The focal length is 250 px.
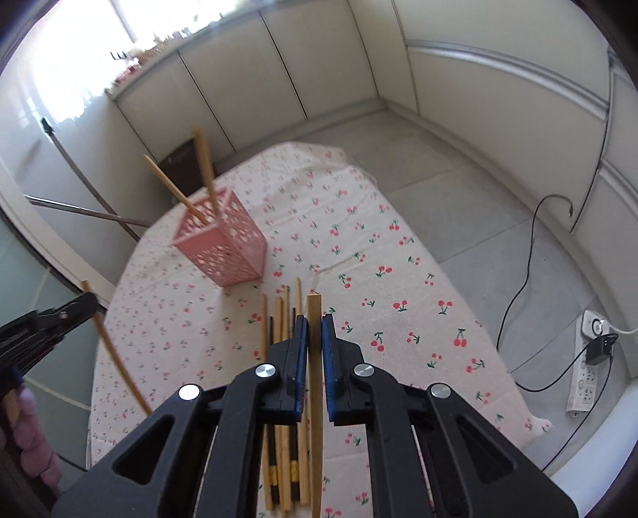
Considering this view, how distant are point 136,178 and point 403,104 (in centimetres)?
123.2

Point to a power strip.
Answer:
[588, 371]

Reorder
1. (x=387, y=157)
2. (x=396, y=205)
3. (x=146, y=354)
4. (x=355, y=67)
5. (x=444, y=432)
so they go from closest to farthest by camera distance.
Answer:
(x=444, y=432), (x=146, y=354), (x=396, y=205), (x=387, y=157), (x=355, y=67)

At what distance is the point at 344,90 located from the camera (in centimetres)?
100.0

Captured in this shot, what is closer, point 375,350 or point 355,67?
point 375,350

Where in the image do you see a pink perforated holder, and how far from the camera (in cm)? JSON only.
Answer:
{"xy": [223, 243], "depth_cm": 25.3}

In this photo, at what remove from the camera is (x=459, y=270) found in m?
0.49

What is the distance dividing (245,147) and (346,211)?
3.410 feet

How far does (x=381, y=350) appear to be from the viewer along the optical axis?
0.670ft

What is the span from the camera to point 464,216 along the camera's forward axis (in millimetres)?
562

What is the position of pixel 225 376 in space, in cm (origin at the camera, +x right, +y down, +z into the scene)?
(-9.8, 12.4, 23.7)

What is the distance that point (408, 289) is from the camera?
0.23m

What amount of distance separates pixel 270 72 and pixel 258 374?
4.006 ft

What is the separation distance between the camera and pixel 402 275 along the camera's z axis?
0.24 meters

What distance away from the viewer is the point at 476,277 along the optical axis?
18.12 inches

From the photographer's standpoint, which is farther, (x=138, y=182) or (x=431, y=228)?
(x=138, y=182)

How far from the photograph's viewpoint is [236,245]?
260 mm

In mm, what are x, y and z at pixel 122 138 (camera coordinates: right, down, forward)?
(-888, -577, 759)

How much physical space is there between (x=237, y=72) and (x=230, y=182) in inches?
30.54
